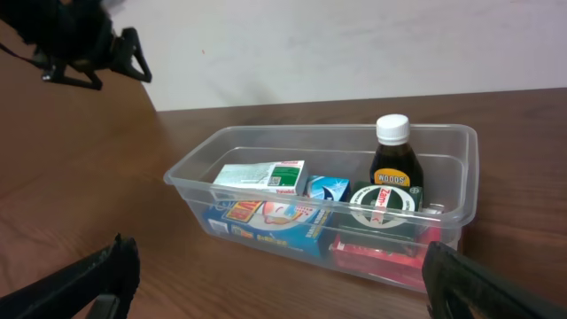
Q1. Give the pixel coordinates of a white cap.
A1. <392, 130>

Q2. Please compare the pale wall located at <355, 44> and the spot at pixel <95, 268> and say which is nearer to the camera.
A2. spot at pixel <95, 268>

